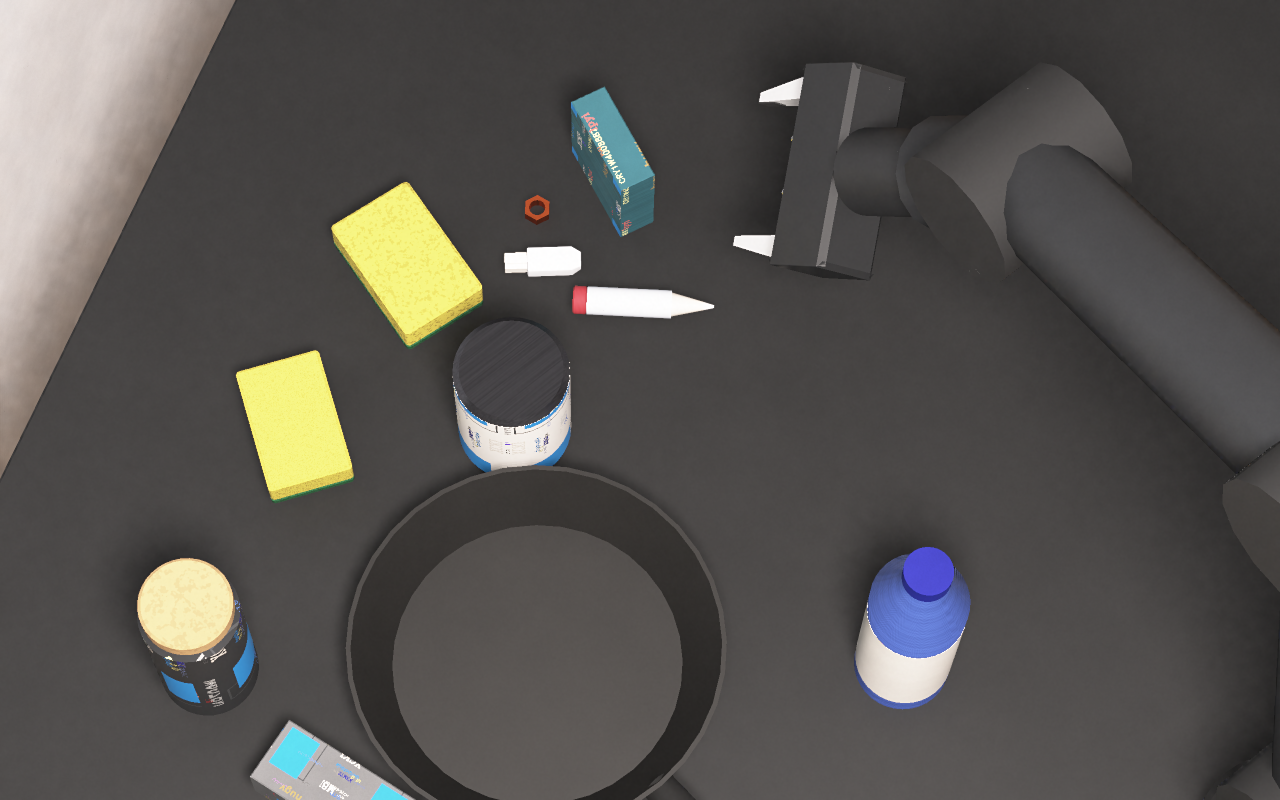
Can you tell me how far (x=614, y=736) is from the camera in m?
2.191

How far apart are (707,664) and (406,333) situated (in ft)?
0.980

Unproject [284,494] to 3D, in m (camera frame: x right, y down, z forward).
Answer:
(-0.231, 0.061, 2.235)

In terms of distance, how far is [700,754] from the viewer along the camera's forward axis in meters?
2.191

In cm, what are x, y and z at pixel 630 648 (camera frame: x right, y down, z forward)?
(-0.6, 16.0, 221.1)

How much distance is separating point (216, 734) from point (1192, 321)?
0.729 metres

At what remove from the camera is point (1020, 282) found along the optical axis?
2.307 m

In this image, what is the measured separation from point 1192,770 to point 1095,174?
0.461m

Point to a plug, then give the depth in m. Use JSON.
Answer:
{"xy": [544, 261], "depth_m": 2.296}

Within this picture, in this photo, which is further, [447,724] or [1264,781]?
[447,724]

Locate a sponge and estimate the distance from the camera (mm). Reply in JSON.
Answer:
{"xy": [407, 265], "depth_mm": 2274}

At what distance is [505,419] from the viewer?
7.063 ft

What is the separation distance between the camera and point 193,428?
226.5 cm

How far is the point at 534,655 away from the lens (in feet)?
7.247

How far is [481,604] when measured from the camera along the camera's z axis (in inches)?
87.41

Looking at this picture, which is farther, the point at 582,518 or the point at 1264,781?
the point at 582,518

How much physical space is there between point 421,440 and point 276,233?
0.585ft

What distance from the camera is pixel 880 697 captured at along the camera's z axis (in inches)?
86.30
